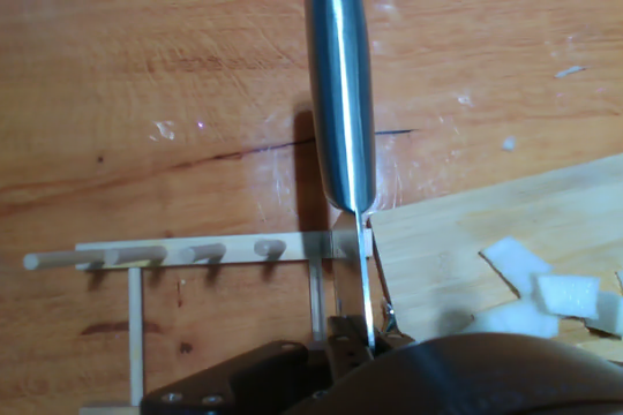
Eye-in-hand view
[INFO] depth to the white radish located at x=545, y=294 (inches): 12.7
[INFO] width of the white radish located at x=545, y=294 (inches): 1.0
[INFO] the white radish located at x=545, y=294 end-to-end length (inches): 1.4
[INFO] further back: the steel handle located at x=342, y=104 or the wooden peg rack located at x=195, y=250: wooden peg rack
